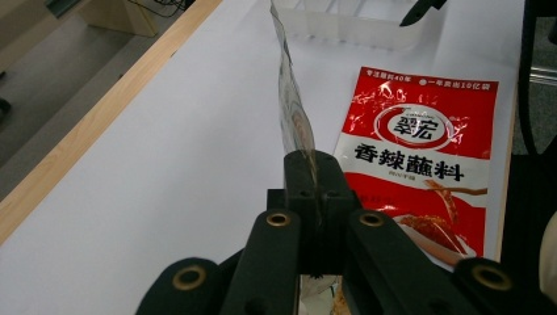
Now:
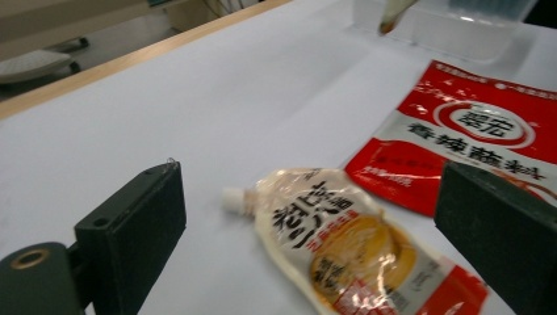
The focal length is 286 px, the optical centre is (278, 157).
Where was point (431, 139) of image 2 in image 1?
[375, 160]
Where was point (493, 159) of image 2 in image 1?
[425, 165]
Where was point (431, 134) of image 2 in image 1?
[374, 153]
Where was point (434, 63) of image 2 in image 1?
[364, 70]
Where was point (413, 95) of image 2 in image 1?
[352, 108]
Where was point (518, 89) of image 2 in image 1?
[437, 83]
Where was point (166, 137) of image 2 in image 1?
[155, 223]
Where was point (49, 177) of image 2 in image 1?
[73, 298]
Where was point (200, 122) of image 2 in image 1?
[179, 197]
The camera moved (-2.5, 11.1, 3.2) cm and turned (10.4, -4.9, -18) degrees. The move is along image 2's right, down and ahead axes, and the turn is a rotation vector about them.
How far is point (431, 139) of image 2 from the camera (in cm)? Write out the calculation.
In image 1: (375, 160)
Lens distortion: small
With the camera's turn undone = (375, 160) rotated by (-10.4, 4.9, 18) degrees = (392, 249)
Parallax in y = 249 - 139 = 110 px
Pixels from centre = 249 - 157 = 92 px
Depth = (focal length * move down - pixels from centre * move ahead) / parallax = (286 * 11.1 - 92 * 3.2) / 110 = (3174.6 - 294.4) / 110 = 2880.2 / 110 = 26.2 cm
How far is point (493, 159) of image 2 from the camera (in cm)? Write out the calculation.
In image 1: (425, 165)
Lens distortion: small
With the camera's turn undone = (425, 165) rotated by (-10.4, 4.9, 18) degrees = (444, 272)
Parallax in y = 272 - 159 = 113 px
Pixels from centre = 272 - 157 = 115 px
Depth = (focal length * move down - pixels from centre * move ahead) / parallax = (286 * 11.1 - 115 * 3.2) / 113 = (3174.6 - 368) / 113 = 2806.6 / 113 = 24.8 cm
